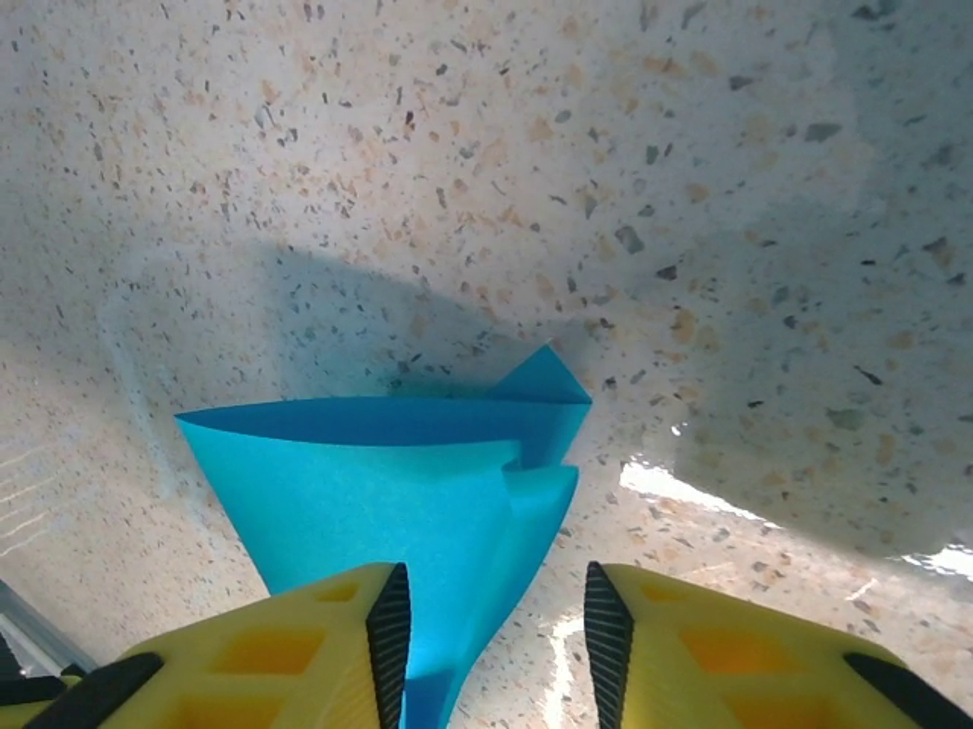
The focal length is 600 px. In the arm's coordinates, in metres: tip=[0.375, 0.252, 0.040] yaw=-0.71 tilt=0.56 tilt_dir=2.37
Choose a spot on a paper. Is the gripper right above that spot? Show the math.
Paper: pixel (396, 486)
Spot straight below the gripper: (569, 504)
Gap right in the image ~ -0.027 m
Gap up in the image ~ 0.005 m
Image right, in the arm's axes = (cos(yaw), sin(yaw)) = (cos(-0.71), sin(-0.71)) = (0.758, -0.652)
Image up, in the arm's axes = (-sin(yaw), cos(yaw)) = (0.652, 0.758)
Move = gap right * image right + gap up * image up = -0.027 * (0.758, -0.652) + 0.005 * (0.652, 0.758) = (-0.017, 0.021) m
Goal = tip + move = (0.375, 0.252) + (-0.017, 0.021) = (0.358, 0.273) m
Distance to move = sqrt((-0.017)**2 + 0.021**2) = 0.027 m
Lined up (within 0.02 m)? 0.027 >= 0.02, so no
